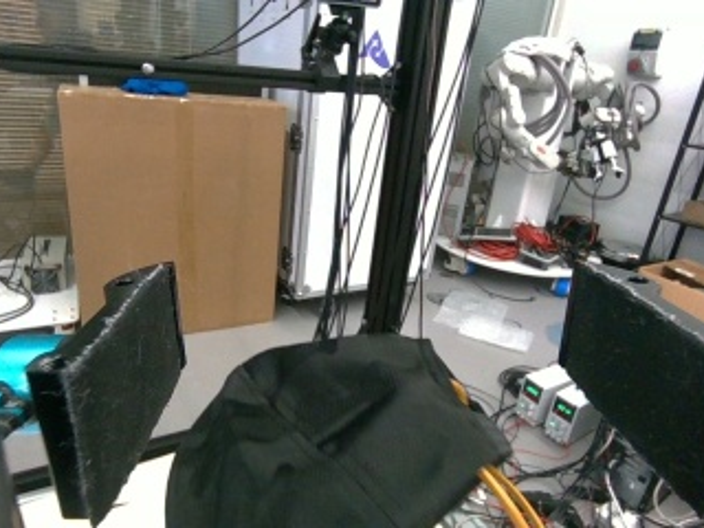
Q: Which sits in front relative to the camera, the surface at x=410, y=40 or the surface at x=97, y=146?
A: the surface at x=410, y=40
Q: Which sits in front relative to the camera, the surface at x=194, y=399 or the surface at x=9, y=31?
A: the surface at x=194, y=399
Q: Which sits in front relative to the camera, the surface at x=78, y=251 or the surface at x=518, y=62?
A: the surface at x=78, y=251
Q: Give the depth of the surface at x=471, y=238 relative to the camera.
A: 2.77 m
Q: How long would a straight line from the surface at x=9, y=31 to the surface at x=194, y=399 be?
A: 1.67 m
